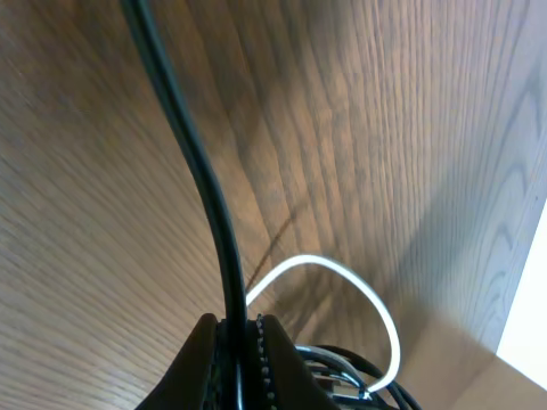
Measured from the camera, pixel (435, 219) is 31.1 centimetres away.
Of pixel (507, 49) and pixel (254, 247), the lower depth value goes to pixel (254, 247).
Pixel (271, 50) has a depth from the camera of 13.7 centimetres.
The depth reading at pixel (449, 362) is 65.9 centimetres.
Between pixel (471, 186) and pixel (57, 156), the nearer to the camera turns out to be pixel (57, 156).
